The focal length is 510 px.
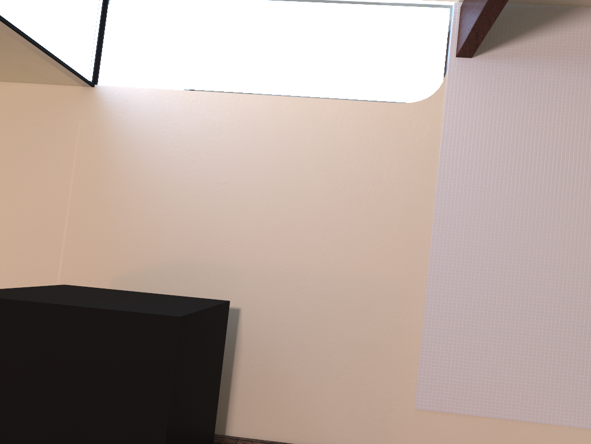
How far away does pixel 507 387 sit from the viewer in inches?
108

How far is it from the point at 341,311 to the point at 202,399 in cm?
94

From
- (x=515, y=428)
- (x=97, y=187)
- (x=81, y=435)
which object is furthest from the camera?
(x=97, y=187)

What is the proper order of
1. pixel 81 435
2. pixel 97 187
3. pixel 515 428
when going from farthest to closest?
pixel 97 187 > pixel 515 428 > pixel 81 435

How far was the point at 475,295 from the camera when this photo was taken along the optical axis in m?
2.75

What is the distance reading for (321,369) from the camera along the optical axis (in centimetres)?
282

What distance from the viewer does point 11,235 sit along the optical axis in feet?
9.85

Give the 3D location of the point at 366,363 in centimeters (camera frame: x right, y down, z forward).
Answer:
(39, 66, 280)

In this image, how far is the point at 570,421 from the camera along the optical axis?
270 centimetres

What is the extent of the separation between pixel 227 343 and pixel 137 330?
1140 millimetres

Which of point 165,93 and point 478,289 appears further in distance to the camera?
point 165,93

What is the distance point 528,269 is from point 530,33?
1.31 m

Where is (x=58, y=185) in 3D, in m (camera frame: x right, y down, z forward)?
(-1.39, -0.33, 3.00)

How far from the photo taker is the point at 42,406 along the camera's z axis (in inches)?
70.6

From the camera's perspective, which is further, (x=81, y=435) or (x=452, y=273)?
(x=452, y=273)

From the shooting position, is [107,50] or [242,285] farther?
[107,50]

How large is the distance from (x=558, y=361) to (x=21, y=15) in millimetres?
3190

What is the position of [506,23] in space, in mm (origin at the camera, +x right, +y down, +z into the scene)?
(1181, -1221, 2864)

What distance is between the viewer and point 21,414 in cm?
180

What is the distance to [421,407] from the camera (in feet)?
9.09

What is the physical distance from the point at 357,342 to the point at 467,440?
783 mm

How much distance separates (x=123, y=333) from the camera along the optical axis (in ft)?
5.81

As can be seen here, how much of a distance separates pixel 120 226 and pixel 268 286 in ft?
3.03
